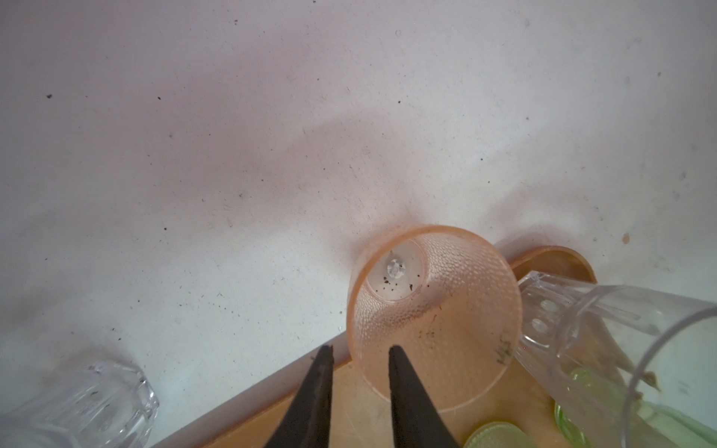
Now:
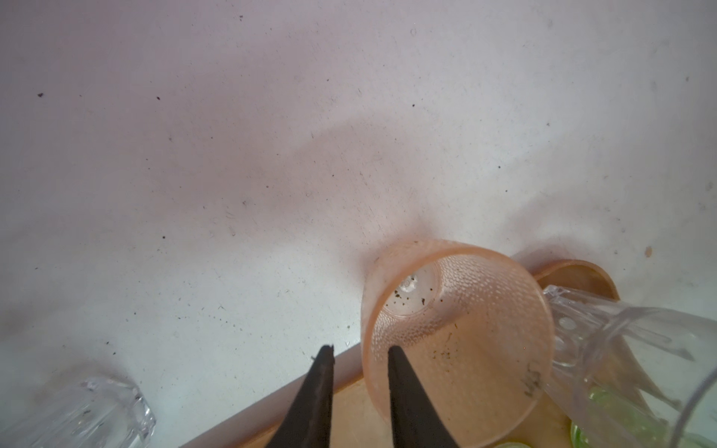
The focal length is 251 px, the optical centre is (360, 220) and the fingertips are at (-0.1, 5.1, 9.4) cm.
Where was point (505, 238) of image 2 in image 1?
[488, 226]
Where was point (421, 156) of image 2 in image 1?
[407, 150]
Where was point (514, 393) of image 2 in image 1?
[488, 362]
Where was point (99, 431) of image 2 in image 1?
[106, 412]
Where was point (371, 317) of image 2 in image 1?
[355, 291]
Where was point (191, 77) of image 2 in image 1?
[189, 78]
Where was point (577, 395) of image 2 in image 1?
[551, 368]
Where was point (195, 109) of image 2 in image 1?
[193, 108]
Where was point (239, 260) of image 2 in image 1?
[236, 249]
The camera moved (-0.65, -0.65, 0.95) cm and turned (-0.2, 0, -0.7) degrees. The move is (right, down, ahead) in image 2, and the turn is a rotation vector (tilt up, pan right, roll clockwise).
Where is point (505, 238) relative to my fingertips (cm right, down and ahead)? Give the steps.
In image 1: (488, 226)
Lens distortion: small
With the camera's turn undone = (488, 226) rotated by (0.2, 0, 0.7) degrees = (488, 227)
Shift in x = 488 - 505 = -17 px
Pixels from centre = 488 - 360 = 128 px
Depth = (focal length * move right - pixels from centre * move ahead) / shift = (251 * (-0.65) - 128 * 0.95) / (-17) = (-163.15 - 121.6) / (-17) = -284.75 / (-17) = 16.8 cm
Right of the camera = (x - centre x) * depth / focal length = (505 - 360) * 16.8 / 251 = 9.7 cm
Down from the camera = (y - centre y) * depth / focal length = (238 - 220) * 16.8 / 251 = 1.2 cm
From the fingertips = (right, down, depth) - fingertips = (9.7, 1.2, 16.8) - (-0.1, 5.1, 9.4) = (9.8, -3.9, 7.4) cm
Is that point where the fingertips would close? no
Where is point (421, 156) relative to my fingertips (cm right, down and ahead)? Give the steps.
In image 1: (407, 150)
Lens distortion: small
With the camera's turn undone = (407, 150) rotated by (0.2, 0, 0.7) degrees = (408, 150)
Shift in x = 408 - 421 = -13 px
Pixels from centre = 408 - 360 = 48 px
Depth = (focal length * move right - pixels from centre * move ahead) / shift = (251 * (-0.65) - 48 * 0.95) / (-13) = (-163.15 - 45.6) / (-13) = -208.75 / (-13) = 16.1 cm
Right of the camera ~ 3.9 cm
Down from the camera ~ -3.8 cm
From the fingertips = (right, down, depth) - fingertips = (3.9, -3.8, 16.1) - (-0.1, 5.1, 9.4) = (4.0, -8.9, 6.7) cm
Is that point where the fingertips would close? no
